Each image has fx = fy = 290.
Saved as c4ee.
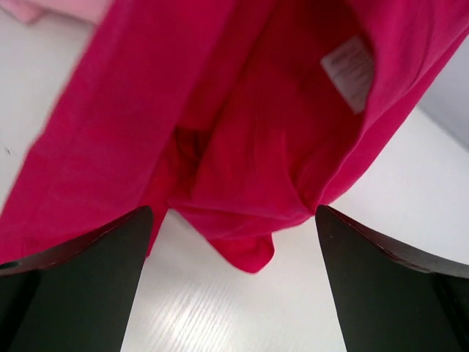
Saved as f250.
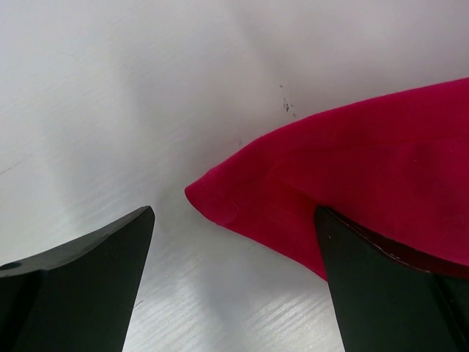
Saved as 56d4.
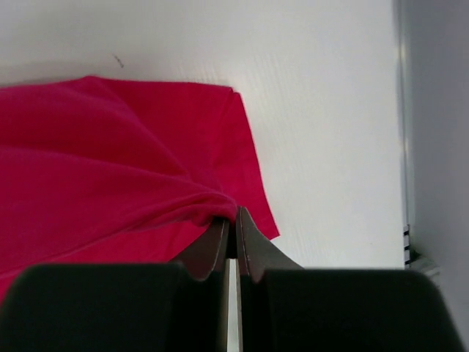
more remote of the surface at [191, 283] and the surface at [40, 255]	the surface at [40, 255]
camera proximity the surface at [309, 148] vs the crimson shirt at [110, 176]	the crimson shirt at [110, 176]
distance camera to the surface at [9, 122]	9 inches
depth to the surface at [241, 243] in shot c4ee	12 inches
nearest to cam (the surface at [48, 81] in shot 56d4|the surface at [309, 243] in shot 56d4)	the surface at [48, 81] in shot 56d4
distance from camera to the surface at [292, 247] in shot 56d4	15 inches
